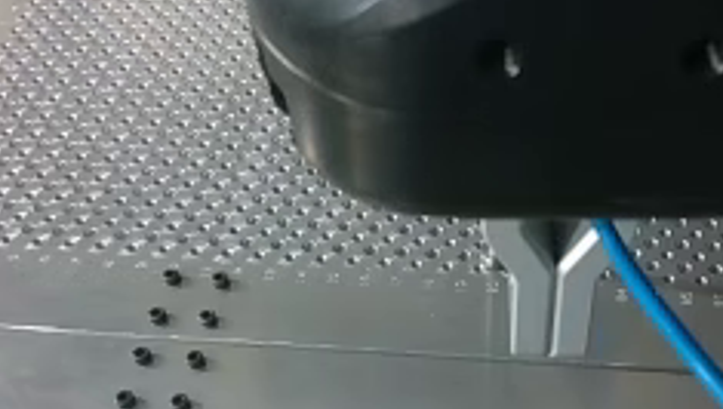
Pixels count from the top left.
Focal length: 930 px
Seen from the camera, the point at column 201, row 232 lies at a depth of 0.62m.
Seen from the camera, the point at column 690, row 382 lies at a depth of 0.51m.
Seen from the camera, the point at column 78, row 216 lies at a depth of 0.64m.
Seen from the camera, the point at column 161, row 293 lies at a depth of 0.59m.
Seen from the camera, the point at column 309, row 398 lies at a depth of 0.52m.
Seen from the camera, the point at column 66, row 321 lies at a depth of 0.58m.
